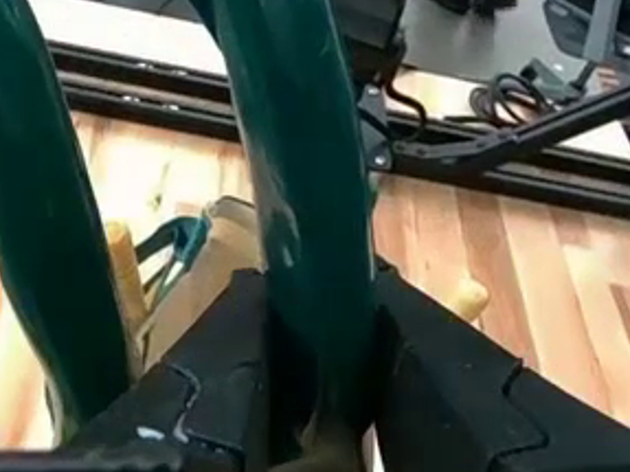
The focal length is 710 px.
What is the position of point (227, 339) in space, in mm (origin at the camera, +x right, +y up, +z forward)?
(-10, -12, 82)

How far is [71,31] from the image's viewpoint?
0.70 m

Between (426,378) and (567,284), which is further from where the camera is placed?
(567,284)

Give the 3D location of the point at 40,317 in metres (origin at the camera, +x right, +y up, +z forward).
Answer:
(-0.035, -0.010, 0.088)

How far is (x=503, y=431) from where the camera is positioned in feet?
0.21

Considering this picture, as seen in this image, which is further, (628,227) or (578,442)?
(628,227)

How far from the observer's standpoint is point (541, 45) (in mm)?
2631

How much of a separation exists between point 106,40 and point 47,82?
2.215 ft

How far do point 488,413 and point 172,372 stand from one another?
31 millimetres

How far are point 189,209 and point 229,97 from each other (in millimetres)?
146

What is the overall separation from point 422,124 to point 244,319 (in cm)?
63.9

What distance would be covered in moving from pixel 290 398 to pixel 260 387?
0.02 m

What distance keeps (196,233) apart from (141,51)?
403 mm

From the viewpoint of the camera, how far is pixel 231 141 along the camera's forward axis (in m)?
0.66

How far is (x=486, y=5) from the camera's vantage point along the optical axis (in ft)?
8.79

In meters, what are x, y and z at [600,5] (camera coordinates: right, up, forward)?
(0.715, 0.582, 1.821)

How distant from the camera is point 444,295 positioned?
0.60 metres

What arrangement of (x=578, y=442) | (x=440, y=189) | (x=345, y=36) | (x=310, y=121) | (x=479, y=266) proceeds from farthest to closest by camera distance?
(x=440, y=189)
(x=479, y=266)
(x=345, y=36)
(x=310, y=121)
(x=578, y=442)

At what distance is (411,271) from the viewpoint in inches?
23.87

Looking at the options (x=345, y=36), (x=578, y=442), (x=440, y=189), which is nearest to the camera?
(x=578, y=442)

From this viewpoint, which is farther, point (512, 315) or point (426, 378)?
point (512, 315)

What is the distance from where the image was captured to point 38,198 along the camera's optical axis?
81 millimetres

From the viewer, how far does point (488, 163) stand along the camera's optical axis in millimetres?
679
